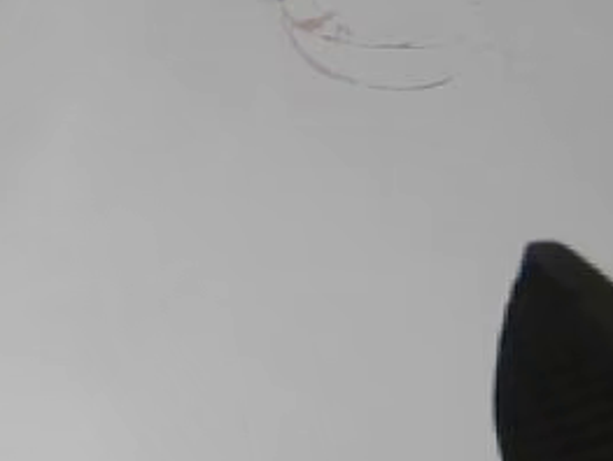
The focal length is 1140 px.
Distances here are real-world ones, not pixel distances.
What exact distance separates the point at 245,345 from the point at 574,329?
0.844ft

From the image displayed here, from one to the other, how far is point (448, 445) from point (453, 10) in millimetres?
175

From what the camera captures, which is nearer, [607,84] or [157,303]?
[157,303]

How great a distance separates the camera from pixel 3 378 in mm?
347

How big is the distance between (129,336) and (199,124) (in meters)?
0.086

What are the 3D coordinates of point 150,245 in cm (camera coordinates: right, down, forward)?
(-5.1, 0.5, 37.5)

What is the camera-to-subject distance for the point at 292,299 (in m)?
0.367

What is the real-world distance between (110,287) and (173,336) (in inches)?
1.06

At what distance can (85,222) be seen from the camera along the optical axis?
0.379 metres

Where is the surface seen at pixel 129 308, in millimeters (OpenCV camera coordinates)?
(-56, 25, 362)

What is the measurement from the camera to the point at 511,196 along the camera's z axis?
1.286 feet

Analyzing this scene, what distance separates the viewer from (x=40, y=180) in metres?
0.387

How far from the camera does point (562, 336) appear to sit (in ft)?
0.350

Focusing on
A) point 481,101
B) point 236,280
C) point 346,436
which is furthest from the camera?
point 481,101

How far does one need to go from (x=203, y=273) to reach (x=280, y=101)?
0.251 ft

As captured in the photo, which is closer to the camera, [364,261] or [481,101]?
[364,261]

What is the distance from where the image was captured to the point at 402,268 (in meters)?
0.374

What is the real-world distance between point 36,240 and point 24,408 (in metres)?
0.058

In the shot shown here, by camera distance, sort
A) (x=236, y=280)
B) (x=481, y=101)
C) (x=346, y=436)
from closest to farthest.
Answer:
1. (x=346, y=436)
2. (x=236, y=280)
3. (x=481, y=101)

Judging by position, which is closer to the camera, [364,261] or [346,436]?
[346,436]

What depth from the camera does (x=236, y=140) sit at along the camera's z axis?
1.312 feet

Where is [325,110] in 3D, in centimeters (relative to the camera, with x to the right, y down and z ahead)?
(0.7, -4.3, 40.9)

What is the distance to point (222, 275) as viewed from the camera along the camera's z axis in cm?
37.0
